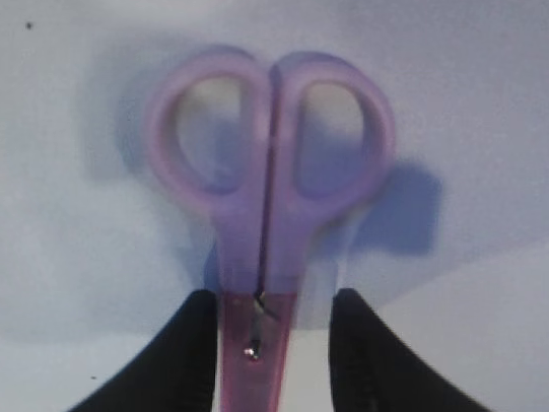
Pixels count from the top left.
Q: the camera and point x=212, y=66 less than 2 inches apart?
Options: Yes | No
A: No
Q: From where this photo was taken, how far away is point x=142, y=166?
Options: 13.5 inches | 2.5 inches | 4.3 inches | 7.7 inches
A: 4.3 inches
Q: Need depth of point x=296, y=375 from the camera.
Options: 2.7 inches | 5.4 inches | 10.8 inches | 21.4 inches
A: 5.4 inches
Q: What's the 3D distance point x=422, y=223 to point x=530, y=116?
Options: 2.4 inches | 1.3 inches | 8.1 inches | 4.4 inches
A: 1.3 inches
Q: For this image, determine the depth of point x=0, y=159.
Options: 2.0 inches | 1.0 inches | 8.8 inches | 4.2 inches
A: 4.2 inches
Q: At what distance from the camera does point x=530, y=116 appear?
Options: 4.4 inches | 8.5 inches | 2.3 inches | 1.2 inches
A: 4.4 inches
